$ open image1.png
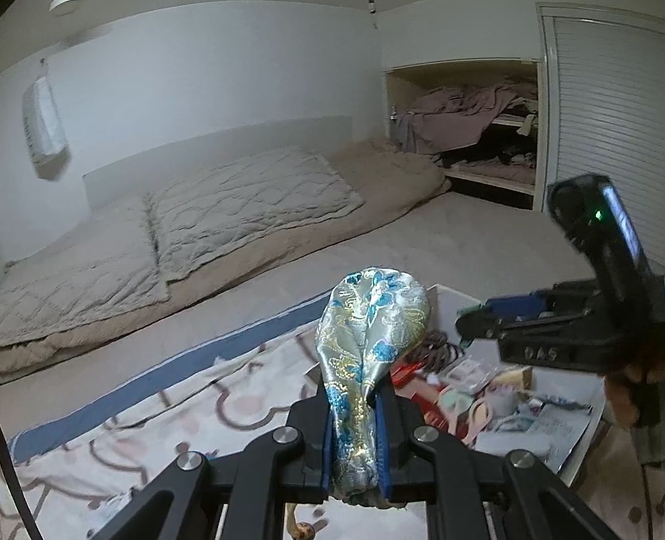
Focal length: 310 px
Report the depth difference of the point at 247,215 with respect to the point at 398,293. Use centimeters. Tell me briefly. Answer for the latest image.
Roughly 75.1 cm.

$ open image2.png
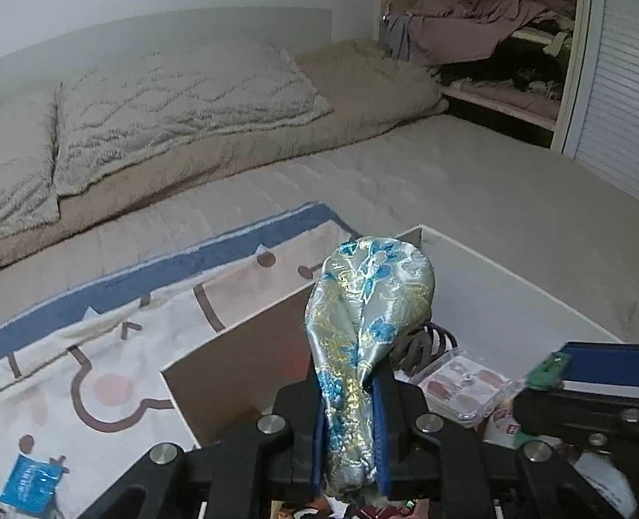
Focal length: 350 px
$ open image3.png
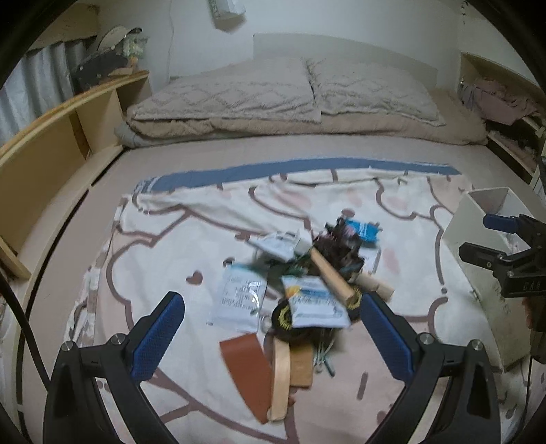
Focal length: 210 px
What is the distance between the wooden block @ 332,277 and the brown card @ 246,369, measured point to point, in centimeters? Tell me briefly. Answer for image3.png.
About 14.4 cm apart.

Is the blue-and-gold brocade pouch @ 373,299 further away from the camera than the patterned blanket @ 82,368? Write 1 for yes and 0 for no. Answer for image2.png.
0

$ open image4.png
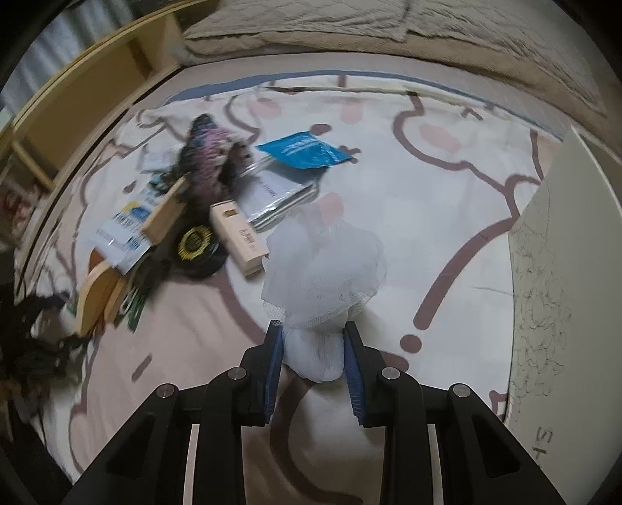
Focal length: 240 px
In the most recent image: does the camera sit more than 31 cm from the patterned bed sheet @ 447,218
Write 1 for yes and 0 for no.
0

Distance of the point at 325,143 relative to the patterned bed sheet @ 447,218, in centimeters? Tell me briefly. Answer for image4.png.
Just about 12.7 cm.

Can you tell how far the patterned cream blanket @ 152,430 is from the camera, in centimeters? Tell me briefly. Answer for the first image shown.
Somewhere near 38.2 cm.

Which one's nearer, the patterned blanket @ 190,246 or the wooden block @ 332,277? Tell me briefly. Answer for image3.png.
Should be the wooden block.

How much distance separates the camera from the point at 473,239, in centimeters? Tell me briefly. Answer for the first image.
I'd say 88.3 cm.

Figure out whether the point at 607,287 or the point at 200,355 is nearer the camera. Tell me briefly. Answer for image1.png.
Pretty sure it's the point at 607,287.

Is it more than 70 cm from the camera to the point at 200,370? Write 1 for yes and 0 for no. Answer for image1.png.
0

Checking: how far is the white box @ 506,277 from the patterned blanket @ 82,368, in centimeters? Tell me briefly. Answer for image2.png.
I'd say 42.8 cm.

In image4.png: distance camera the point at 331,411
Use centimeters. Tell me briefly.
Close to 12.2 cm.

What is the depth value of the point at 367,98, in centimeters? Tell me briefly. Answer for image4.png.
About 22.5 cm from the camera.

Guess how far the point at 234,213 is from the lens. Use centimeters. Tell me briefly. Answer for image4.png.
16.8 cm or so.

